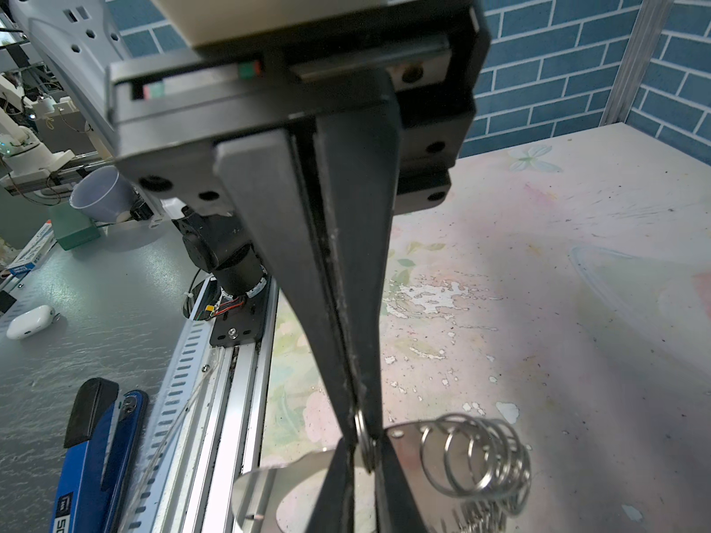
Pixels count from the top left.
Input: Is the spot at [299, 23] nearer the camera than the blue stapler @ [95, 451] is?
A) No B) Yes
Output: B)
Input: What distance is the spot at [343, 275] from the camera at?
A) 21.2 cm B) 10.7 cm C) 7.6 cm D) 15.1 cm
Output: C)
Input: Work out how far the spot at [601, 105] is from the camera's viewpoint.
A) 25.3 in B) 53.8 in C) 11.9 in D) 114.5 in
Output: A)
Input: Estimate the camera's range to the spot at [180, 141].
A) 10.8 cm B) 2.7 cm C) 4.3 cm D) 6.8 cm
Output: D)
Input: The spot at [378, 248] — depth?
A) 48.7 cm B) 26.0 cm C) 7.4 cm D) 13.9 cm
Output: C)
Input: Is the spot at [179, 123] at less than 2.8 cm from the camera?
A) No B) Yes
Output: A)
